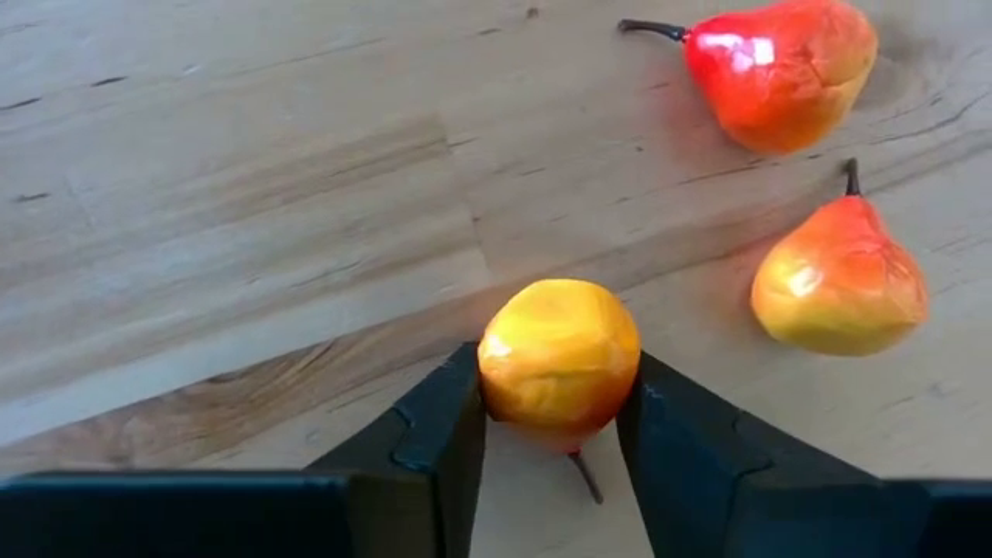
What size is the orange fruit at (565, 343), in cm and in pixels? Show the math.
True size ~ 2.9 cm
Edges: (522, 429), (596, 284)
Size in the image = sqrt((596 - 522)**2 + (429 - 284)**2) = 163 px
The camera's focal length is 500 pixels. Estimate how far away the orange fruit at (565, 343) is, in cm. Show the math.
Depth = focal length * true size / size in the image = 500 * 2.9 / 163 = 8.9 cm
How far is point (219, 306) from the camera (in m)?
0.102
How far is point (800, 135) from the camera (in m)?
0.102
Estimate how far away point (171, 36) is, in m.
0.102
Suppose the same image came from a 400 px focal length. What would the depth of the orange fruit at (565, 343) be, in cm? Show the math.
Depth = focal length * true size / size in the image = 400 * 2.9 / 163 = 7.1 cm
